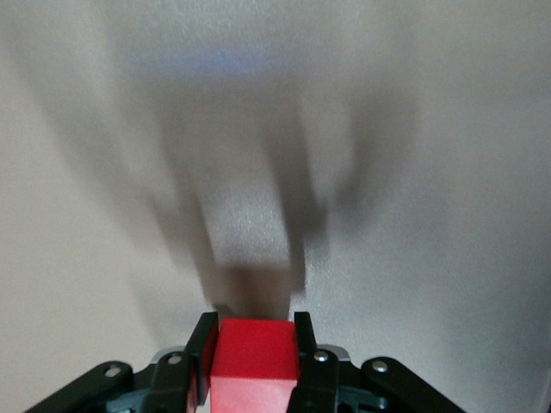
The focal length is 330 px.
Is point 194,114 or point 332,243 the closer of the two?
point 194,114

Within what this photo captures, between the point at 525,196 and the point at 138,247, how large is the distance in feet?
0.58

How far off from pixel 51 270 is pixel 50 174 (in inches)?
2.01

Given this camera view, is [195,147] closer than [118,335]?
Yes

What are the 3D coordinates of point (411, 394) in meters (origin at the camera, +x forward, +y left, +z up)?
(0.094, -0.038, -0.053)

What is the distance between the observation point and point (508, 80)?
12.6 cm

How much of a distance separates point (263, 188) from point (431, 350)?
0.14 metres

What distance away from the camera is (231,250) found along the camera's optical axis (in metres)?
0.16

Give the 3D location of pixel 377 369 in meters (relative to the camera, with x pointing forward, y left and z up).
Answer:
(0.106, -0.032, -0.052)

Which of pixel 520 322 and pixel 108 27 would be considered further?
pixel 520 322

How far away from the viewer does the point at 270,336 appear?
5.73 inches

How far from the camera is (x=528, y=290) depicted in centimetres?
17.2

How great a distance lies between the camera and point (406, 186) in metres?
0.14

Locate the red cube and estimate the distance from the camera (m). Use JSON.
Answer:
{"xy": [254, 354], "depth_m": 0.136}

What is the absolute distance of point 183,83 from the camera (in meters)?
0.12

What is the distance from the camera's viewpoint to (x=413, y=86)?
12.6 cm

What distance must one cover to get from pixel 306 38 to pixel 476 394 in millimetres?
232

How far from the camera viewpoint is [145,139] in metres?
0.13
